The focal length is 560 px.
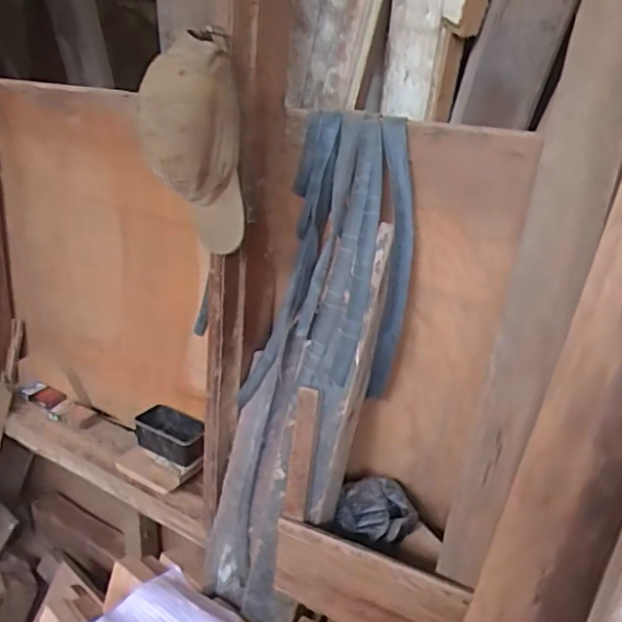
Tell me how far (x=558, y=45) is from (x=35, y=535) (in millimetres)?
1397

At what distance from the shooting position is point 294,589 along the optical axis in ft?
2.641

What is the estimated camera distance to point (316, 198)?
2.658ft

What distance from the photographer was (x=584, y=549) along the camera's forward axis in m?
0.484

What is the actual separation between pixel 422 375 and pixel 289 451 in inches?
8.89

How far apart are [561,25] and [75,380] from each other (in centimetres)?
110.1

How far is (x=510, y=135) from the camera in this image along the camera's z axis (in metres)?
0.675

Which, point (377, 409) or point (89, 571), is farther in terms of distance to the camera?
point (89, 571)

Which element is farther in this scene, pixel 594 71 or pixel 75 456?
pixel 75 456

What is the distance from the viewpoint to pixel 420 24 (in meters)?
0.715

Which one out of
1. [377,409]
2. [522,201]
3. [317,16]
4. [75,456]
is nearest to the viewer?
[522,201]

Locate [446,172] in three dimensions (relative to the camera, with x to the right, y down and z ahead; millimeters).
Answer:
(175, -179, 723)

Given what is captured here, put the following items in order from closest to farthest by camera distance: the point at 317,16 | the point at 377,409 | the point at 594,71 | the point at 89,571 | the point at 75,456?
the point at 594,71 → the point at 317,16 → the point at 377,409 → the point at 75,456 → the point at 89,571

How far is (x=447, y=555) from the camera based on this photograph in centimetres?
69.7

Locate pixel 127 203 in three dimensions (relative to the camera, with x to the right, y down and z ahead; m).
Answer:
(-0.323, -0.189, 0.986)

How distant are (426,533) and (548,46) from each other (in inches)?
26.49

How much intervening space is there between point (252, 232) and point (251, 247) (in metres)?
0.025

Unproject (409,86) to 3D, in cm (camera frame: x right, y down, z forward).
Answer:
(13.9, -31.7, 79.1)

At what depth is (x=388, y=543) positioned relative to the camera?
815 mm

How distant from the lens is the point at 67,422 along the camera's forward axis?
1.169 meters

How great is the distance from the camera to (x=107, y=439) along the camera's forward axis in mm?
1133

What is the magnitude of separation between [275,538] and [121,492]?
368mm

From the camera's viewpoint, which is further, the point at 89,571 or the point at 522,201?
the point at 89,571
